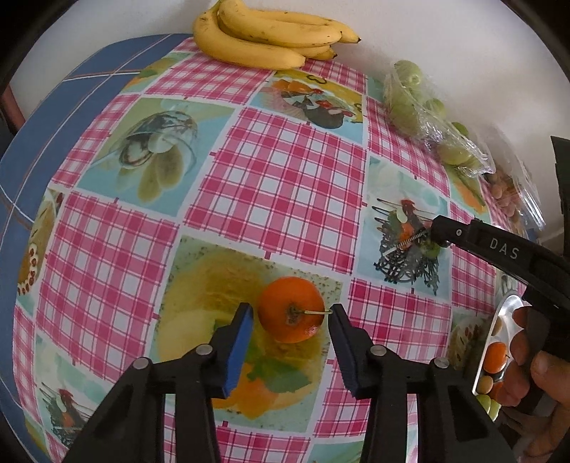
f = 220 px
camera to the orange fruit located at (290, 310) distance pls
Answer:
It's about 4.2 in away.
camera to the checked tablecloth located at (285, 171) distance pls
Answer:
It's about 6.4 in away.
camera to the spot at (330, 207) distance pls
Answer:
It's about 6.4 in away.
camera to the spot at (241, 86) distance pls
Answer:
It's about 7.1 in away.
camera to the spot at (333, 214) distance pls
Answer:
It's about 6.4 in away.
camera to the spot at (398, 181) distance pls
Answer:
It's about 7.5 in away.
